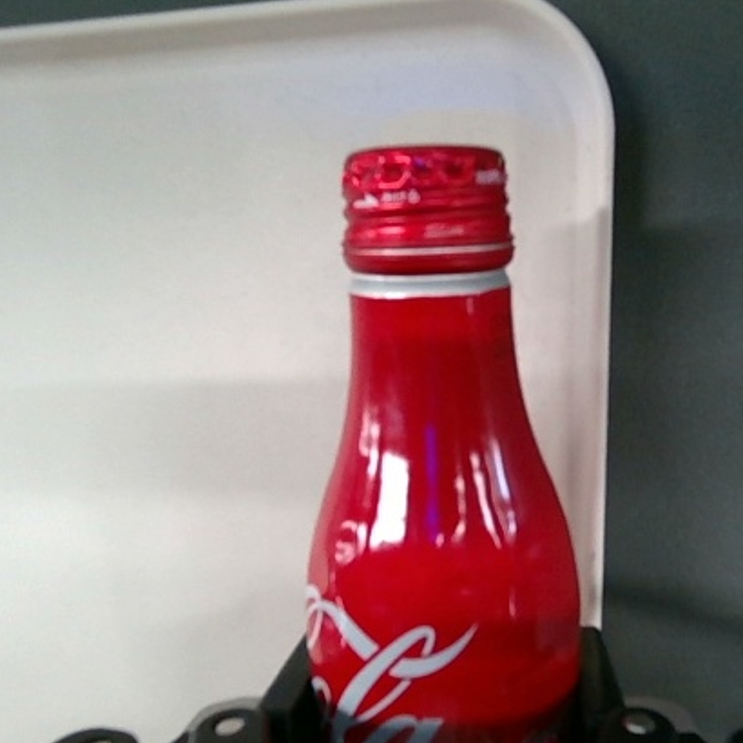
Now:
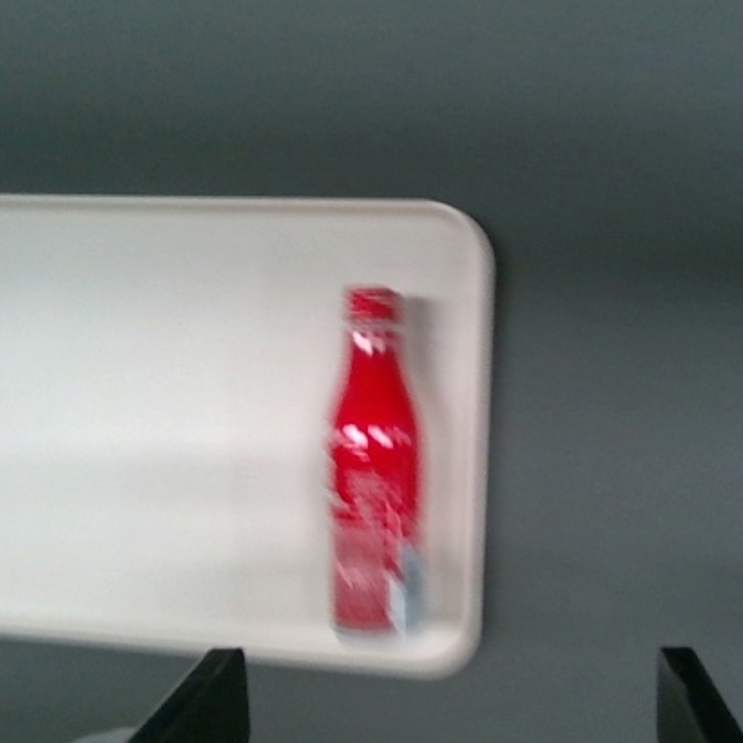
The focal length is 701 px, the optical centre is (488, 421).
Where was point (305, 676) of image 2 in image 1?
out of view
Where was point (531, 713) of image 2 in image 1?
out of view
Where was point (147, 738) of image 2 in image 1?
on the gripper
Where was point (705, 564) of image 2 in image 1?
out of view
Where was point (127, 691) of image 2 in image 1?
out of view
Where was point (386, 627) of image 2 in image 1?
out of view
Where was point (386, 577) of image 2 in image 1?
out of view
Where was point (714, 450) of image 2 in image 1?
out of view
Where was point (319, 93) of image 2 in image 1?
out of view
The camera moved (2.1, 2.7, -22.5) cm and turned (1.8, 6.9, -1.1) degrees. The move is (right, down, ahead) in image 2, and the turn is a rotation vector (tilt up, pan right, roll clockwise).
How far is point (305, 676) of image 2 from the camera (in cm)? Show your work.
In image 1: out of view, so can't triangulate
Estimated depth ≈ 42.9 cm
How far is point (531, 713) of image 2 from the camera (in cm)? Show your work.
In image 1: out of view, so can't triangulate
Estimated depth ≈ 41.8 cm
